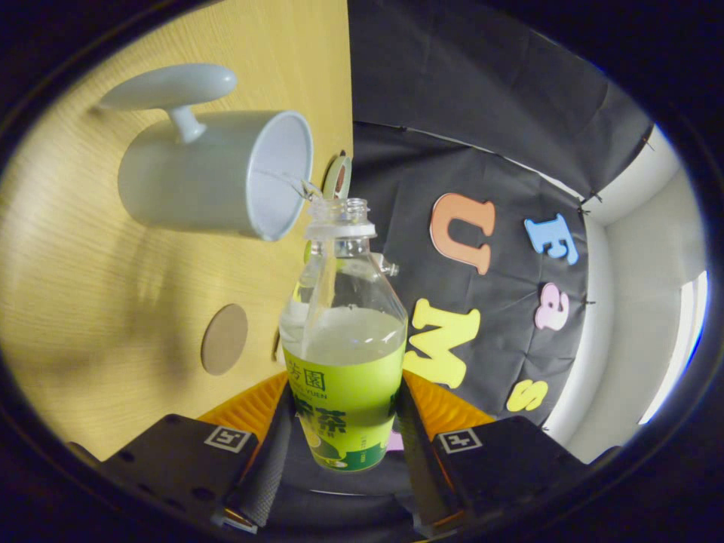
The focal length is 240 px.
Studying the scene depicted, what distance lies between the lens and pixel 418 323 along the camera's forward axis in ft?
2.617

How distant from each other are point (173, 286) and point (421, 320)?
0.746 m

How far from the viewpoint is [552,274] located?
892 millimetres

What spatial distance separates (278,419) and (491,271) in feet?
3.095

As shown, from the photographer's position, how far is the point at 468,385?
78.3 centimetres

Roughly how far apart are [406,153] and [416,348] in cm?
85.6

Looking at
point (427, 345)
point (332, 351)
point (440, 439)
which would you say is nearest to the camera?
point (440, 439)

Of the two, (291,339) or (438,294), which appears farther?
(438,294)

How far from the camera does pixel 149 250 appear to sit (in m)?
0.150

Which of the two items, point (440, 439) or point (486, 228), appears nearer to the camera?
point (440, 439)

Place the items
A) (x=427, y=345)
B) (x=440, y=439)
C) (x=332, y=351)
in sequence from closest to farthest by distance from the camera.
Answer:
(x=440, y=439) < (x=332, y=351) < (x=427, y=345)

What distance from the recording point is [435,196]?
0.853m

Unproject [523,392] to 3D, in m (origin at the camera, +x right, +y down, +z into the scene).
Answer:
(0.771, 0.638, 0.798)

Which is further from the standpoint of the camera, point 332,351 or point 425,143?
point 425,143

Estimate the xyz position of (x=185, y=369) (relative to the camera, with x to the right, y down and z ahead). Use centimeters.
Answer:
(-20.9, 13.5, 20.8)

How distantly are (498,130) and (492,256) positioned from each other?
0.654 meters

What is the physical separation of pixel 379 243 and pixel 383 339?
0.722 metres

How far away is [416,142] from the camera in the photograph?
0.871 m

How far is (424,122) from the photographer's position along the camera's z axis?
2.682ft

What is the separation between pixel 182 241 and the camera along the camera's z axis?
0.193 meters

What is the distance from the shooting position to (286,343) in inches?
4.07

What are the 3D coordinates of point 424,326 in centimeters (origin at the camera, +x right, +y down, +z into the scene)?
(21.9, 21.8, 80.2)

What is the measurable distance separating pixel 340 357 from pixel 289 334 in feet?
0.087
